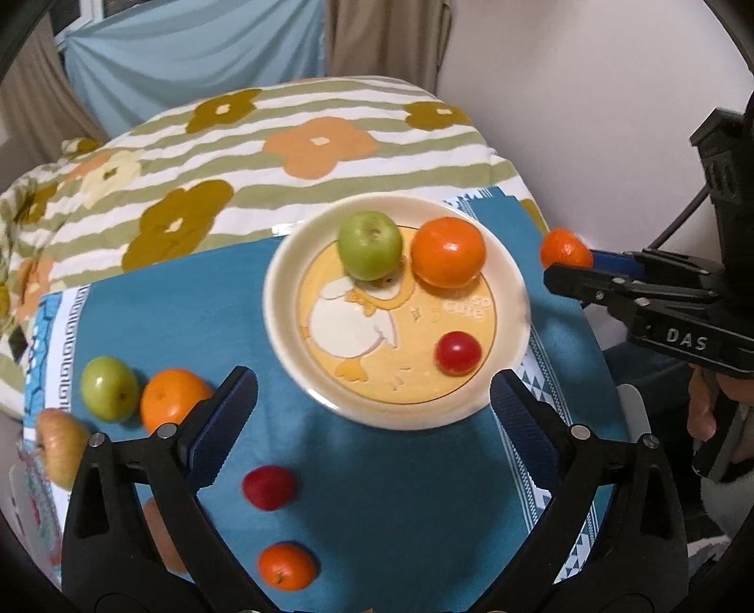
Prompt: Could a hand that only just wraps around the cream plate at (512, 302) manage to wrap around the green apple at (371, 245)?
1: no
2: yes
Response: 2

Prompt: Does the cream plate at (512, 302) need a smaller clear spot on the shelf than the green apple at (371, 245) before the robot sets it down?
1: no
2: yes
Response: 1

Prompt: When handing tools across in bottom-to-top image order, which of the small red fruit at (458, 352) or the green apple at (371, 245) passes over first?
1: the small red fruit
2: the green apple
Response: 1

